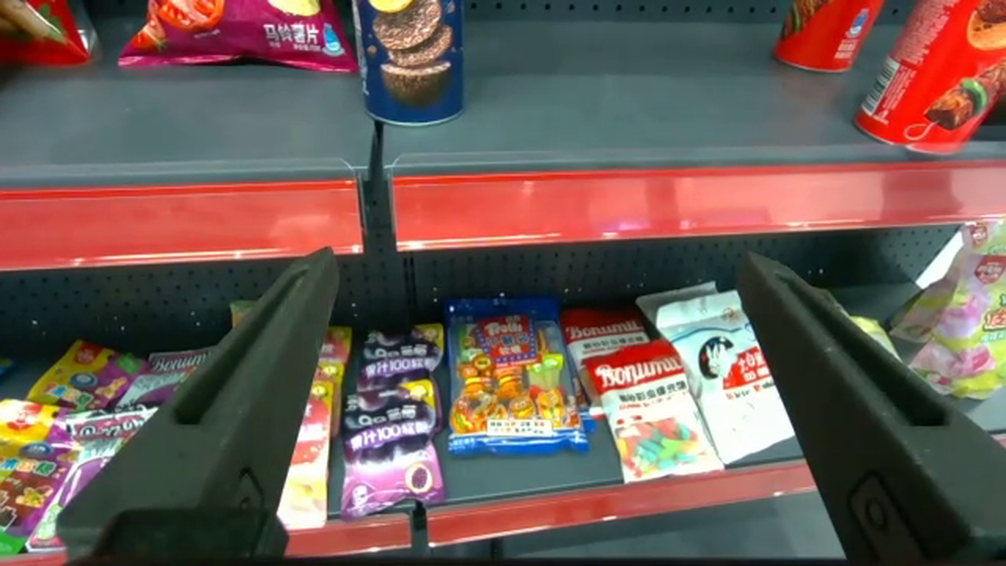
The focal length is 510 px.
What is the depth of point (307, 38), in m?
0.373
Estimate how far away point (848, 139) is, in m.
0.331
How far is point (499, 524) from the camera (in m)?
0.572
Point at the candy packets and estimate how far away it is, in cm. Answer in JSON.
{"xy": [503, 378], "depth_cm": 64.6}
